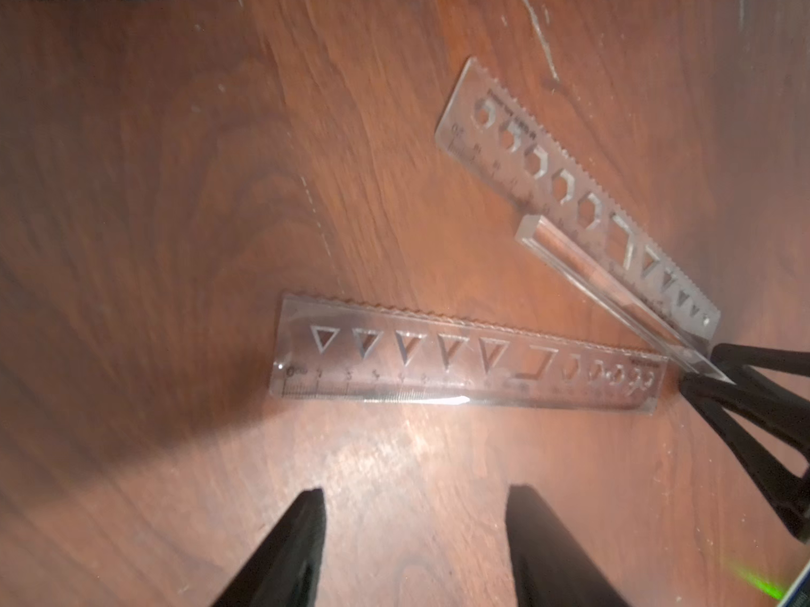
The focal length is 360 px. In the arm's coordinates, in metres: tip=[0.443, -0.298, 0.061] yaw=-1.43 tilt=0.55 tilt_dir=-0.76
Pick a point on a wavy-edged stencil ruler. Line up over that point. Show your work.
Wavy-edged stencil ruler: pixel (354, 352)
Going straight down, the gripper lands at: (372, 424)
Gap right in the picture ≈ -0.006 m
Gap up in the picture ≈ 0.027 m
Picture right, in the arm's axes = (cos(yaw), sin(yaw)) = (cos(-1.43), sin(-1.43)) = (0.140, -0.990)
Picture up, in the arm's axes = (-sin(yaw), cos(yaw)) = (0.990, 0.140)
Move = gap right · picture right + gap up · picture up = -0.006 · (0.140, -0.990) + 0.027 · (0.990, 0.140) = (0.026, 0.010) m
New position = tip + move = (0.443, -0.298) + (0.026, 0.010) = (0.469, -0.288) m
Length of the move = √(0.026² + 0.010²) = 0.028 m
Lined up to begin with (within 0.02 m)? 0.028 ≥ 0.02, so no
